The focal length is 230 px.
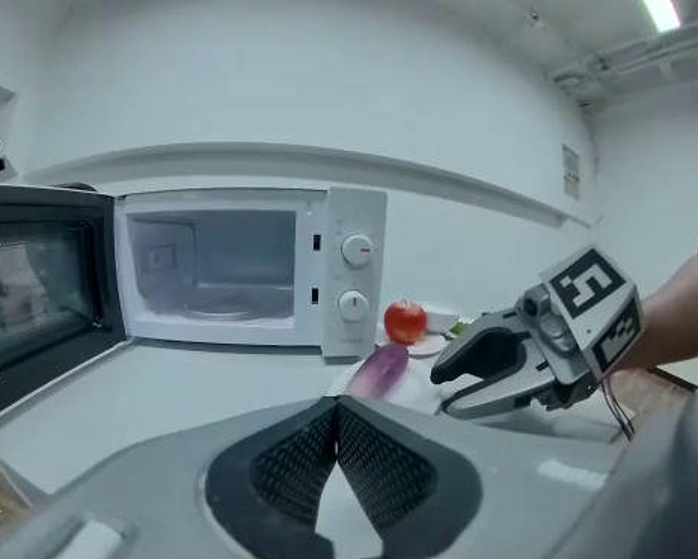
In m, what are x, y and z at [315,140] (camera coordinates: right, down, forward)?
(-0.187, -0.810, 1.208)

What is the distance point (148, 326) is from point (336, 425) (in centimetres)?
39.7

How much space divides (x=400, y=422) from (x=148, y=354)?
0.42 m

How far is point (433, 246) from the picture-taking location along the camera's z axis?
5.356ft

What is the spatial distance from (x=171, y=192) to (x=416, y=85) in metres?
1.74

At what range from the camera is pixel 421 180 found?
1.53m

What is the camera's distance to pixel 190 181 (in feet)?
3.89

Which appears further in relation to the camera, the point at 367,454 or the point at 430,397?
the point at 430,397

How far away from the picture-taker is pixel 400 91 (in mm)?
1262

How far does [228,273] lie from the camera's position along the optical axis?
1.882 feet

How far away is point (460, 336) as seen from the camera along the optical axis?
0.23 meters

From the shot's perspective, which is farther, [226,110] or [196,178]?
[196,178]

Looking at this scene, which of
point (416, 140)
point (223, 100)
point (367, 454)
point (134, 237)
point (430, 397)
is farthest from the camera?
point (416, 140)

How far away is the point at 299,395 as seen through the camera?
25.8 centimetres

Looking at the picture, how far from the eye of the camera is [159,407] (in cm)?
19.3

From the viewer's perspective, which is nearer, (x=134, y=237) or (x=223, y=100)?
(x=134, y=237)

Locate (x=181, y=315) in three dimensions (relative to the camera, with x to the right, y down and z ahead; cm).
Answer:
(-29.2, 6.2, 34.1)

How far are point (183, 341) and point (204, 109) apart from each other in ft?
4.69

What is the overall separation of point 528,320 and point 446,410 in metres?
0.12

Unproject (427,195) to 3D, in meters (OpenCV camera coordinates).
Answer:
(0.565, -0.610, 1.556)

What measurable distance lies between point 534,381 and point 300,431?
192 millimetres

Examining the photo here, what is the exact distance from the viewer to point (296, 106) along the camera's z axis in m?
1.15

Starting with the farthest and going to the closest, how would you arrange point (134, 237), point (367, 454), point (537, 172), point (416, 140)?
point (537, 172) → point (416, 140) → point (134, 237) → point (367, 454)
